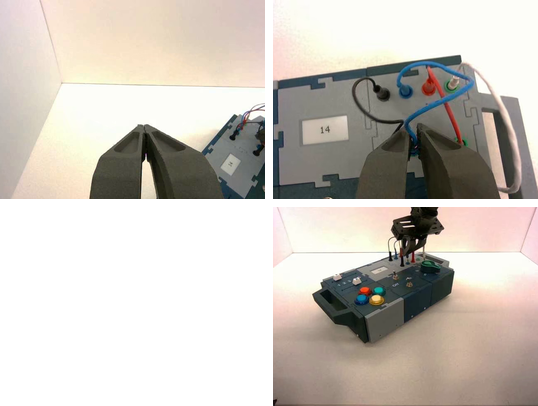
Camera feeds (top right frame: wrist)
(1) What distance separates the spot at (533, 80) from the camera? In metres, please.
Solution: About 0.225m
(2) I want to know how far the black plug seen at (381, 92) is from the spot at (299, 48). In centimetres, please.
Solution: About 21.6cm
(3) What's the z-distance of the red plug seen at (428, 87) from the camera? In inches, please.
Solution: About 6.9in
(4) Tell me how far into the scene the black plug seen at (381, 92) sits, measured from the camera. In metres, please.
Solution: About 0.160m
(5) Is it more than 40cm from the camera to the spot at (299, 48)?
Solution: Nope
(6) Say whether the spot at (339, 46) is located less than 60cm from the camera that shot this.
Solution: Yep
